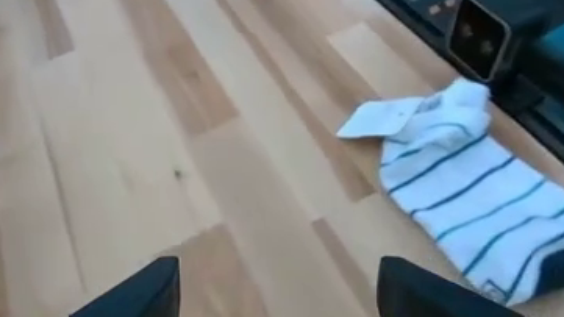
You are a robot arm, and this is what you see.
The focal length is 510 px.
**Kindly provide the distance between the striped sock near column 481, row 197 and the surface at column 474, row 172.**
Around 15 mm

